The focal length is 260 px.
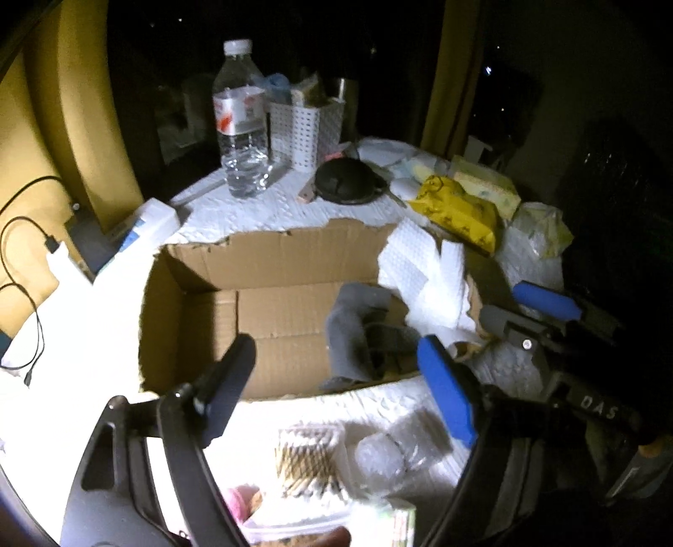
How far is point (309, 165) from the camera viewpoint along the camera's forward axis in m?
0.40

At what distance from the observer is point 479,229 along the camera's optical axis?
30.5 centimetres

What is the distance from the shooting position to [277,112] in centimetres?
34.7

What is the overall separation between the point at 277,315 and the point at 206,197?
0.762ft

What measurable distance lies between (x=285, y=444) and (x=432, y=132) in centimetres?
82.7

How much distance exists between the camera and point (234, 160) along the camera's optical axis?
0.30m

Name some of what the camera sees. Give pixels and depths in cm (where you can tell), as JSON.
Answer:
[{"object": "water bottle", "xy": [242, 126]}, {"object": "round black case", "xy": [347, 183], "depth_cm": 32.6}, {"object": "white paper towel", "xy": [425, 269], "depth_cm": 21.8}, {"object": "grey sock", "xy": [358, 328], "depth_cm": 18.3}, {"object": "cardboard box", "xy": [269, 257], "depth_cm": 22.3}, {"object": "white basket", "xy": [307, 131], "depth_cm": 35.0}]

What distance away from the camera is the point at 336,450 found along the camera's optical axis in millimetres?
137

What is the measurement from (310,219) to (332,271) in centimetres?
10.7

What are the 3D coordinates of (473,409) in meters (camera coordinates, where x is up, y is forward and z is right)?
(-0.044, 0.065, 0.044)

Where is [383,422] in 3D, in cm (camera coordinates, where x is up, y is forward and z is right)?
(-12.5, 18.5, 4.1)

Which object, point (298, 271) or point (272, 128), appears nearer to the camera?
point (298, 271)

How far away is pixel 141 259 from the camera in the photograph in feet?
0.82

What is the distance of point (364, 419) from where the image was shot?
18.6 centimetres

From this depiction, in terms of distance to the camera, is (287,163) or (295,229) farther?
(287,163)

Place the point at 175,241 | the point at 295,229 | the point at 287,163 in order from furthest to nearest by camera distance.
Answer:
the point at 287,163 > the point at 175,241 > the point at 295,229

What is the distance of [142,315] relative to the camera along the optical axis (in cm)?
14.7

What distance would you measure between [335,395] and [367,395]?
2.8 centimetres
